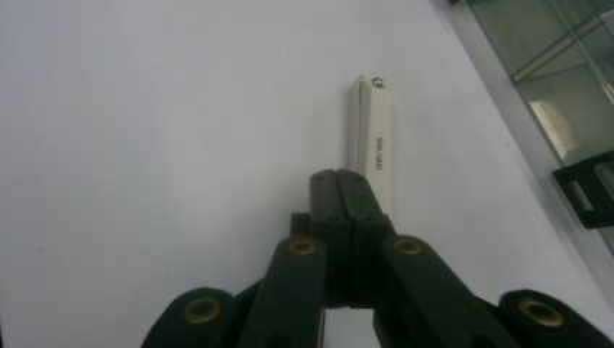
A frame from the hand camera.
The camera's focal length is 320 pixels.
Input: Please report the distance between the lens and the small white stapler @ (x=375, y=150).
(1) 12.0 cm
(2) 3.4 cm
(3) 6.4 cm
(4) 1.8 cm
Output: (1) 12.0 cm
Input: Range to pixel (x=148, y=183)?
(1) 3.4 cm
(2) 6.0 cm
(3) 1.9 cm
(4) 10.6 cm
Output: (4) 10.6 cm
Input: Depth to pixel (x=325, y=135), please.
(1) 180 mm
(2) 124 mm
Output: (2) 124 mm
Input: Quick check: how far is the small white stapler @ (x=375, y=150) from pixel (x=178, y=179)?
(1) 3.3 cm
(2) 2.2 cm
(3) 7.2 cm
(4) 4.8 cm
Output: (3) 7.2 cm
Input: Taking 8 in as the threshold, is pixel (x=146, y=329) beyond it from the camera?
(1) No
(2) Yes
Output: (1) No
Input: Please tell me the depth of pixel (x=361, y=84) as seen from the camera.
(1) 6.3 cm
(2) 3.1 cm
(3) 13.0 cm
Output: (3) 13.0 cm
